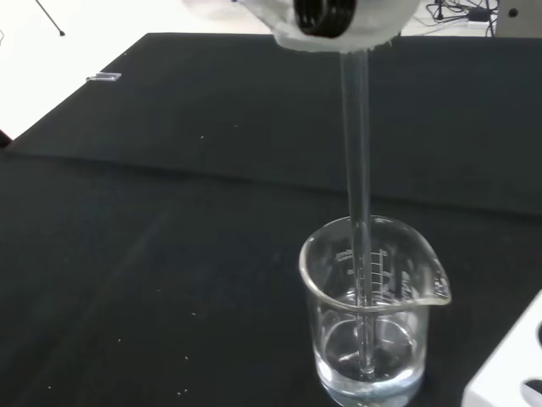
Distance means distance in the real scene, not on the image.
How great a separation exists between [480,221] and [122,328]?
0.285 metres

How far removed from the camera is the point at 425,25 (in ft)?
8.050

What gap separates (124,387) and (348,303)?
155 mm

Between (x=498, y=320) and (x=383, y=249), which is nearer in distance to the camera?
(x=383, y=249)

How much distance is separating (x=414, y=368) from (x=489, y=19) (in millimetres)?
2330

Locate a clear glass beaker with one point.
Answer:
[370,309]

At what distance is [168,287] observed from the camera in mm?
398

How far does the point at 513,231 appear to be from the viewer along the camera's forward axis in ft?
1.315

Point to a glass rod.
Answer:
(356, 170)

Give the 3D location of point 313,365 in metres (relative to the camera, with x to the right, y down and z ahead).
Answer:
(0.026, 0.103, 0.331)

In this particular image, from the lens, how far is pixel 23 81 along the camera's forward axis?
8.278ft

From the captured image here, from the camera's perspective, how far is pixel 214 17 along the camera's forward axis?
2.843 m

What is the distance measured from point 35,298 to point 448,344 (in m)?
0.306

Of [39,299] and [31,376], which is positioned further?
[39,299]

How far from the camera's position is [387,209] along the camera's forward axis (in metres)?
0.437

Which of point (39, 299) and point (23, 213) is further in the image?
point (23, 213)

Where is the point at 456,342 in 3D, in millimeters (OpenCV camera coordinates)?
(116, 88, 332)

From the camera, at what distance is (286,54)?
695mm

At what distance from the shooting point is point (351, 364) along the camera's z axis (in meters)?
0.291
